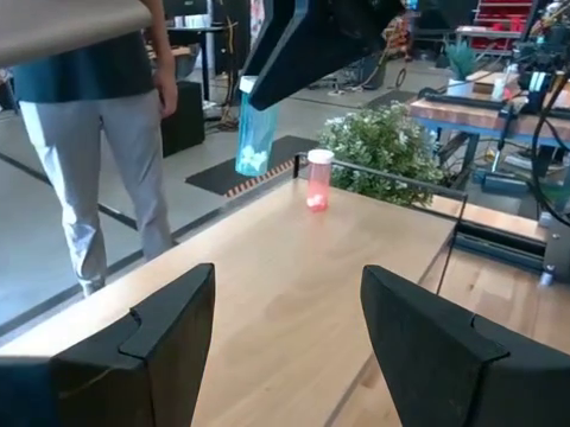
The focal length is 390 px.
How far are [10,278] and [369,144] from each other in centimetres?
198.4

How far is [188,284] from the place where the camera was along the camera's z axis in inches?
3.46

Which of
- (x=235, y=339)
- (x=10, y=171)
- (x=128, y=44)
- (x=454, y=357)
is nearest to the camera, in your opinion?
(x=454, y=357)

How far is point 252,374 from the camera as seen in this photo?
0.758 feet

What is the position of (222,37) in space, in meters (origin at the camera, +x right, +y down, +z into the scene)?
(-0.734, -2.056, 4.446)

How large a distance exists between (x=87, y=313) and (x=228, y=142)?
356.3 centimetres

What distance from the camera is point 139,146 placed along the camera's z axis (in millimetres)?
1249

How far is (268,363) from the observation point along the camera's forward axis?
0.239 metres

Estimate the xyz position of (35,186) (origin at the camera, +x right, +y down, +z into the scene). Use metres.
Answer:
(-1.844, -0.198, 2.703)

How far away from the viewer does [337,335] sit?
0.264 metres

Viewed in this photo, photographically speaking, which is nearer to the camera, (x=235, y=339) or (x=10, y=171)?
(x=235, y=339)

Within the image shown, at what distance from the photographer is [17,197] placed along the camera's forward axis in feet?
8.393

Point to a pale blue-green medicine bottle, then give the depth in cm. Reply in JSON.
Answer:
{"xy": [252, 128], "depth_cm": 23.8}

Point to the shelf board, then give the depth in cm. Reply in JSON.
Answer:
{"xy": [270, 261], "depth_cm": 33.6}

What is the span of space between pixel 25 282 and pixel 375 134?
6.241 ft

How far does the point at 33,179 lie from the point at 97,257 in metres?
1.869

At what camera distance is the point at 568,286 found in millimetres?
556

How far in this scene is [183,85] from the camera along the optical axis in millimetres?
3279

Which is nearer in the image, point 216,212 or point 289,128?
point 216,212
